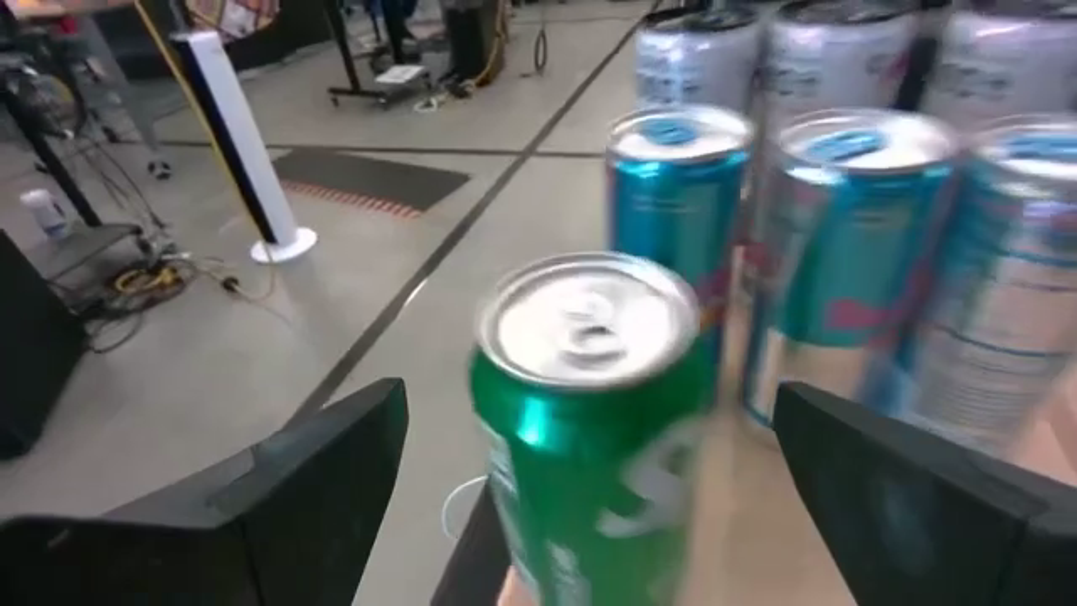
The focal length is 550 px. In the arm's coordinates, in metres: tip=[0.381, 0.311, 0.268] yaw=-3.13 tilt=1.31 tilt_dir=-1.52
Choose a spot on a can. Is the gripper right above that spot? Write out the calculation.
Can: pixel (593, 419)
Going straight down, the gripper lands at: (605, 484)
Offset right in the picture ≈ -0.001 m
Offset up in the picture ≈ 0.008 m
Picture right, in the arm's axes = (cos(yaw), sin(yaw)) = (cos(-3.13), sin(-3.13)) = (-1.000, -0.012)
Picture up, in the arm's axes = (-sin(yaw), cos(yaw)) = (0.012, -1.000)
Move = offset right × picture right + offset up × picture up = -0.001 × (-1.000, -0.012) + 0.008 × (0.012, -1.000) = (0.001, -0.008) m
New position = tip + move = (0.381, 0.311) + (0.001, -0.008) = (0.382, 0.303) m
Length of the move = √(0.001² + (-0.008)²) = 0.008 m
Lined up (within 0.02 m)? 0.008 < 0.02, so yes
